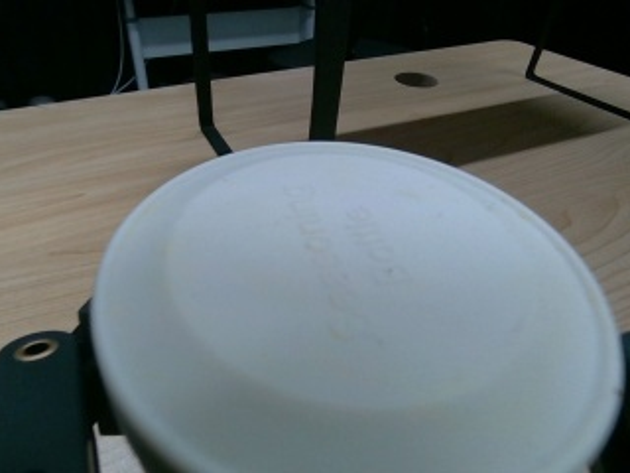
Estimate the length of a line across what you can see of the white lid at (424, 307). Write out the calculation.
Actual size ≈ 8.6 cm
Opposite edges: (93, 307), (609, 307)
Size in the image = 609 − 93 = 516 px
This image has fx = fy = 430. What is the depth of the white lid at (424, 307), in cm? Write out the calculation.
Distance = focal length × actual size / size in the image = 430 × 8.6 / 516 = 7.2 cm
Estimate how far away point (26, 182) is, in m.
0.357
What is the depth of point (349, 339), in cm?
6.6
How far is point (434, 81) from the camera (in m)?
0.568
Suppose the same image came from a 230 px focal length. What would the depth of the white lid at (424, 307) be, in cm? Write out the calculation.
Distance = focal length × actual size / size in the image = 230 × 8.6 / 516 = 3.8 cm
